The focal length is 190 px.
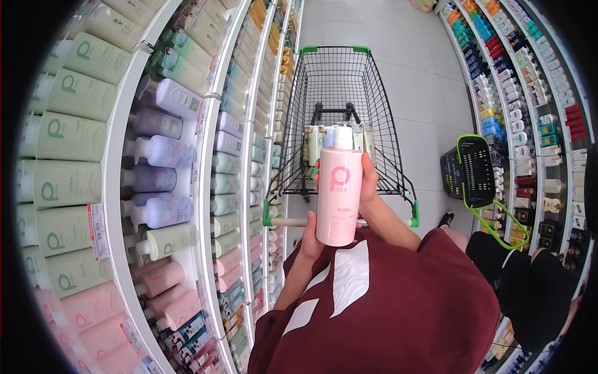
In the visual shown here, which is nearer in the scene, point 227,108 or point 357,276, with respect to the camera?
point 357,276

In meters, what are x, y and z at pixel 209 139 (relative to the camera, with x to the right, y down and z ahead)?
(-0.300, -0.158, 0.512)

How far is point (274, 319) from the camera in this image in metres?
0.32

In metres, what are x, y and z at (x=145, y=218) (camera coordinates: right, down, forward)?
(-0.398, 0.067, 0.337)

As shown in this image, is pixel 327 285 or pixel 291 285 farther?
pixel 291 285

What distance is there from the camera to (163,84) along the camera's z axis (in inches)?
12.57

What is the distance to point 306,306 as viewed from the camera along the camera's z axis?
0.954 feet

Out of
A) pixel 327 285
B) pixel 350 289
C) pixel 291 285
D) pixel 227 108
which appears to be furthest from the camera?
pixel 227 108

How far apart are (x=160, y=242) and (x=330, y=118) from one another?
101.8cm

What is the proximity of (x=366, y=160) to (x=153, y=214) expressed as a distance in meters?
0.49

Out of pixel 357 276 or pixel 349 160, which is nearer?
pixel 357 276

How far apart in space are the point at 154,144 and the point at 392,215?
582 mm

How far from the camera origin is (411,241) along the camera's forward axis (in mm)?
379

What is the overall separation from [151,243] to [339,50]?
3.569 feet

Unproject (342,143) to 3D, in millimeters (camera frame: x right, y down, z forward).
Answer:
(60, -83, 322)

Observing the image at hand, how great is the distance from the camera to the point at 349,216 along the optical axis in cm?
33.3

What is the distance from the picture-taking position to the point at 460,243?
90.5cm

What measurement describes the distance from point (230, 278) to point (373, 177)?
689 millimetres

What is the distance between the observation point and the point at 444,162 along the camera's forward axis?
48.74 inches

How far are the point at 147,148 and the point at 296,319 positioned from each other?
1.617 ft

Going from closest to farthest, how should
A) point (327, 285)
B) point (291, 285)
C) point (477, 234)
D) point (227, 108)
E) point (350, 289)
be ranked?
point (350, 289), point (327, 285), point (291, 285), point (227, 108), point (477, 234)

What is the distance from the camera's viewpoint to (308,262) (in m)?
0.41

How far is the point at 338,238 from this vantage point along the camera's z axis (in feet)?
1.16
